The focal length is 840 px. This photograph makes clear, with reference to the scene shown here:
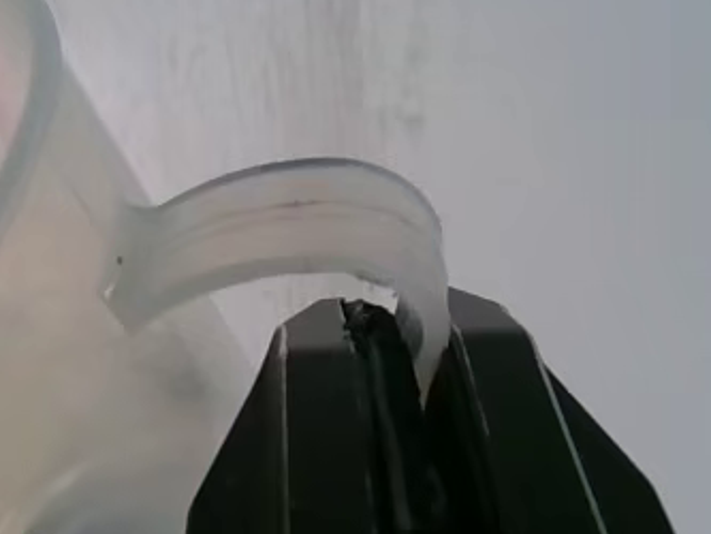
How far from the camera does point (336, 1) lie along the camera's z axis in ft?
1.479

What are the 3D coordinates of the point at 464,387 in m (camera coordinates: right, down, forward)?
(0.009, 0.010, 0.069)

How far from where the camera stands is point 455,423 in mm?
68

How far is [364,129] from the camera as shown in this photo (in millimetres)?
473

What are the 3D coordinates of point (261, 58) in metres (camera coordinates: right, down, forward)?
(-0.052, -0.113, 0.466)

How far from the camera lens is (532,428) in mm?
66

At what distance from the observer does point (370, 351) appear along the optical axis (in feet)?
0.245

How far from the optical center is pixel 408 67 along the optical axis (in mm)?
458

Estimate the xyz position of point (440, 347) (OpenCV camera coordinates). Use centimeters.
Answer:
(0.7, 0.7, 7.5)

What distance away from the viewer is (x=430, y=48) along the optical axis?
45.2 cm

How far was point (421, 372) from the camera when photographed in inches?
2.94

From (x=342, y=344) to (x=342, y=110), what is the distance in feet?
1.345

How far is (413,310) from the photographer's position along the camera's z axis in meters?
0.077
